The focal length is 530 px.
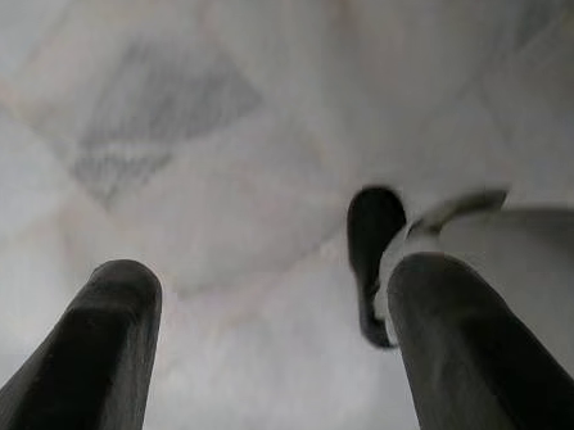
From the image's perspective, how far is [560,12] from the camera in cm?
62.1

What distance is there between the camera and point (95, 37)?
0.64 meters

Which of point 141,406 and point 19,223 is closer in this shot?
point 141,406

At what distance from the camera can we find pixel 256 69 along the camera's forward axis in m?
0.63

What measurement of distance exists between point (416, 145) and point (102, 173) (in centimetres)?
38.3

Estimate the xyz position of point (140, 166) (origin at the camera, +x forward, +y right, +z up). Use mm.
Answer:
(639, -182, 60)

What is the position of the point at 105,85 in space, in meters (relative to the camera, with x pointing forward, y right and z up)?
(0.637, -0.224, 0.160)

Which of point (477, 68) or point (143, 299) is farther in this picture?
point (477, 68)

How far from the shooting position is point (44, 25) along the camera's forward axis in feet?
2.09

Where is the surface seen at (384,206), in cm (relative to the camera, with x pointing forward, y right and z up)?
(62.0, 11.3, 0.9)

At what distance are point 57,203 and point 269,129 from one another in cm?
28.5

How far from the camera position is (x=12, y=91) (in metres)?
0.64

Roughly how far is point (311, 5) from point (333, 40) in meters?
0.05

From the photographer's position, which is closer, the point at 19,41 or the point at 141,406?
the point at 141,406

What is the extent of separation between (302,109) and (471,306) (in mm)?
566

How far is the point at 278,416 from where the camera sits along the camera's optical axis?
25.27 inches

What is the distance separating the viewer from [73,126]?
0.64 m

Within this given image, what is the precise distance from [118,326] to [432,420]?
5.1 centimetres

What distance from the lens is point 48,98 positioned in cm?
64.1

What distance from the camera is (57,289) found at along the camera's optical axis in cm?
65.0

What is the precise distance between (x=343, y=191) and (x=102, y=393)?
0.58 m
